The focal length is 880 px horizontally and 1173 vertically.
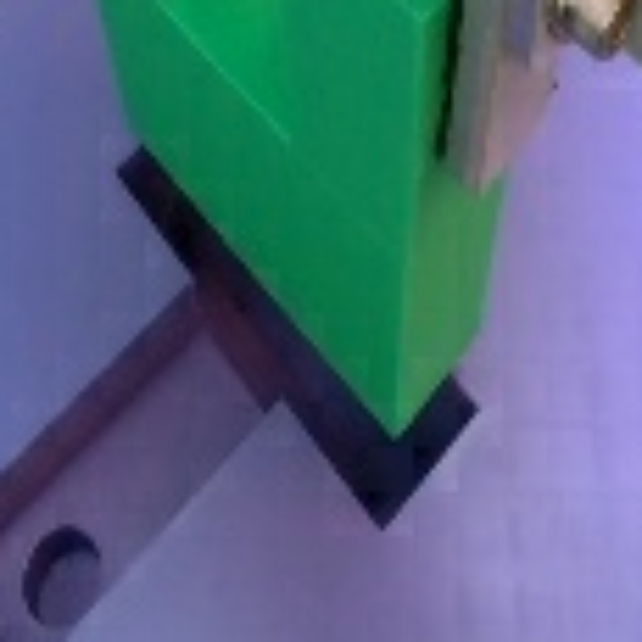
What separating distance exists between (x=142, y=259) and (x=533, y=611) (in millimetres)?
117

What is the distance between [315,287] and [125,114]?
7.5 cm

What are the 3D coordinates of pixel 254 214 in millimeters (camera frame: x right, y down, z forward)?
(-15, -18, 193)

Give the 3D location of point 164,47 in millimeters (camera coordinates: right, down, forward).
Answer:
(-34, -45, 189)

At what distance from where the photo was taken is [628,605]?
0.652 feet

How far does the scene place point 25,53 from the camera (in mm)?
254

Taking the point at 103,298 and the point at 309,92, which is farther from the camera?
the point at 103,298

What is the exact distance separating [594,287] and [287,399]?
84mm

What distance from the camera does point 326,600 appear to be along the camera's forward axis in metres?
0.200

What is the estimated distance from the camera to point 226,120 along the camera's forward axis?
0.181m

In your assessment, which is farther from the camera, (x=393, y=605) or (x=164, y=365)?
(x=164, y=365)

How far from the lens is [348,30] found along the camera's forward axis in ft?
0.428

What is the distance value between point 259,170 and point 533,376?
8.4 centimetres

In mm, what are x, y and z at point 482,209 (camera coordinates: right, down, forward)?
(31, -16, 165)

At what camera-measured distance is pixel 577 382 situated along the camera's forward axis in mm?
218

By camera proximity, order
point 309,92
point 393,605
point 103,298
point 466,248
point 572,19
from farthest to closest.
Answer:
point 103,298
point 393,605
point 466,248
point 309,92
point 572,19

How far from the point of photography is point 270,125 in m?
0.168

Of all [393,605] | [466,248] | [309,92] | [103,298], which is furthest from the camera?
[103,298]

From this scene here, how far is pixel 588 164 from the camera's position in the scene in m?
0.242

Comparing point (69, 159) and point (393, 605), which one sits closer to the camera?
point (393, 605)

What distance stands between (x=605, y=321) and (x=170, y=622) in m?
0.120

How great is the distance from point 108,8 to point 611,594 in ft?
0.505

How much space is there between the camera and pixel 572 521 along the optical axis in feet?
0.675
